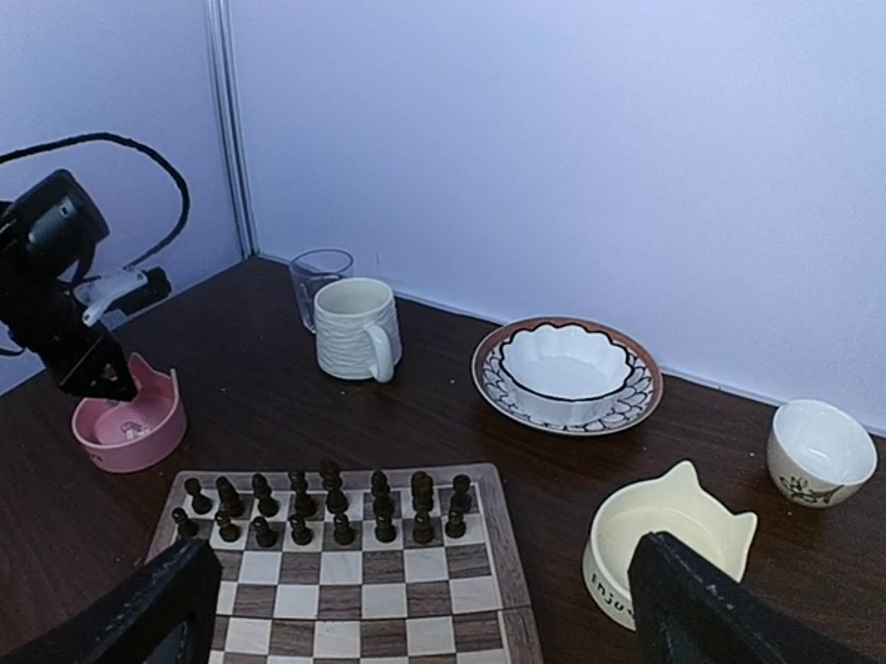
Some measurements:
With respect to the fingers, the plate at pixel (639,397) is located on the right.
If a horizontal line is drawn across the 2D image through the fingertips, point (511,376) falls above it.
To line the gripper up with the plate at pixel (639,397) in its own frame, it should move 22.0 centimetres right and 18.7 centimetres down.
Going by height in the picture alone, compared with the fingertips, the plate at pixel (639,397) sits higher.
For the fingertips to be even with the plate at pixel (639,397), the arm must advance 32.9 centimetres.
